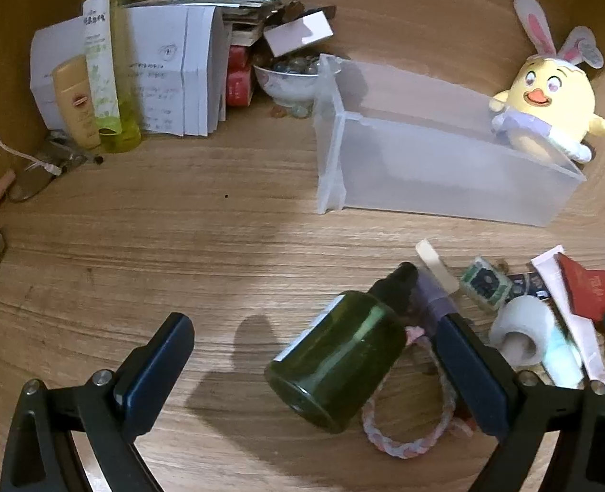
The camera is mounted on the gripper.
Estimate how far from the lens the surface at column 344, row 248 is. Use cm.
19.1 cm.
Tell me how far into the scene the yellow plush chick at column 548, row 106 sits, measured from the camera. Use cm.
25.7 cm.
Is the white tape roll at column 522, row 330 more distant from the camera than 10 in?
No.
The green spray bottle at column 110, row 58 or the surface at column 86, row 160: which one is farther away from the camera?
The surface at column 86, row 160.
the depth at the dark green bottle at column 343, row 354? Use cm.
10.3 cm.
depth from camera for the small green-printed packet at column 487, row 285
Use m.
0.163 m.
